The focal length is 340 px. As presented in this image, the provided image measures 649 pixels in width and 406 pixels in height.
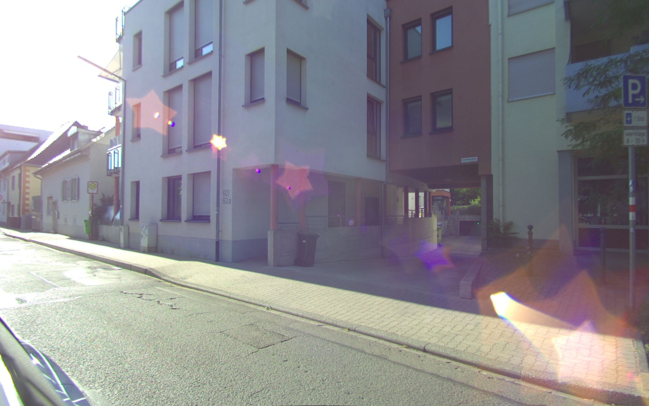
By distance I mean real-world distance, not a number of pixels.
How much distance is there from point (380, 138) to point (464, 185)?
5742mm

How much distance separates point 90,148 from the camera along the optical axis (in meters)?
18.5

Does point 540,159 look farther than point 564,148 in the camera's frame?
Yes

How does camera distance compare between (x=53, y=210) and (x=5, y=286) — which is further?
(x=53, y=210)

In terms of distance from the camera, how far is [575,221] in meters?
9.08

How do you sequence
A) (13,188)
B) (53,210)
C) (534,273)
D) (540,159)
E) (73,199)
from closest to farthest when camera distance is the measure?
(534,273)
(540,159)
(73,199)
(53,210)
(13,188)

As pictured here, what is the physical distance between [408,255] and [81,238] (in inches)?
700

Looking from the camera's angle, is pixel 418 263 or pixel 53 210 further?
pixel 53 210

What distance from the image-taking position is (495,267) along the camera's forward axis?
8.60m

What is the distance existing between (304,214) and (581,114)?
291 inches

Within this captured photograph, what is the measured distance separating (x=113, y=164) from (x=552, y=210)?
690 inches

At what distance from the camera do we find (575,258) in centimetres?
902

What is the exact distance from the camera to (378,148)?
44.8 feet

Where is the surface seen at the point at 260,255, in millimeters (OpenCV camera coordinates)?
(-1862, 1640, 10610)

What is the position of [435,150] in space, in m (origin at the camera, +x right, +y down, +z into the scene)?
(4.27, -1.85, 12.39)

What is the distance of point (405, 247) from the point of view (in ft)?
49.9

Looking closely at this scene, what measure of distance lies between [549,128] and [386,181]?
18.4 ft

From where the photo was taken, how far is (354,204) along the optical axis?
14920 millimetres

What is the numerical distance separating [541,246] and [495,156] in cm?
304

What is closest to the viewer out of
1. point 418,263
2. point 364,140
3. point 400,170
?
point 364,140

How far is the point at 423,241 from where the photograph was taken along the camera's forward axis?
1784 cm

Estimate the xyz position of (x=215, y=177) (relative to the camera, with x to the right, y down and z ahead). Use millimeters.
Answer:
(-3190, -719, 10340)

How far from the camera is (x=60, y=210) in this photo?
2233 cm
